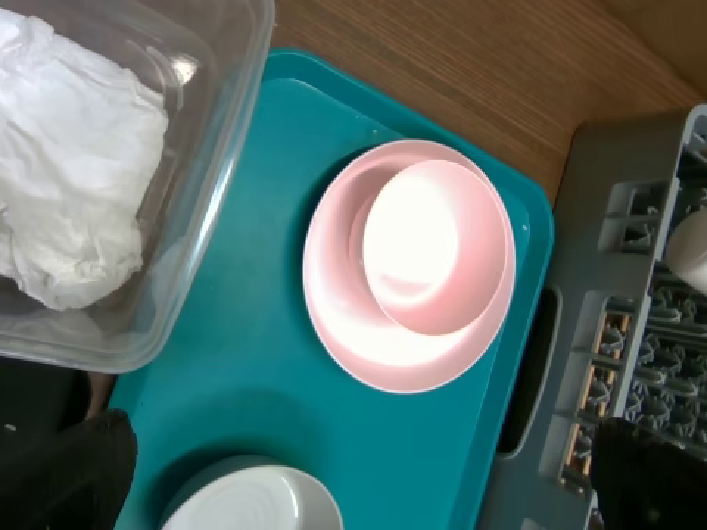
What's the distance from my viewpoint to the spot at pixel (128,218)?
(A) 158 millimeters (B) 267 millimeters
(B)
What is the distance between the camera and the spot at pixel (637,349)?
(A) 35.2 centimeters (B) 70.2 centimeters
(A)
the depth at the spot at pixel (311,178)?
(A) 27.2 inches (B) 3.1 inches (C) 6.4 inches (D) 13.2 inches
(D)
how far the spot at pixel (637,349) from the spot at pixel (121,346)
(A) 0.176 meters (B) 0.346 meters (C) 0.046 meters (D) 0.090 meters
(B)
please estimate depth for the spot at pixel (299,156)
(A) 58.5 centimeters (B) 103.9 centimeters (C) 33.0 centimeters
(C)
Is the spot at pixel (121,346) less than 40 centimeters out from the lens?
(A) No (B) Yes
(B)
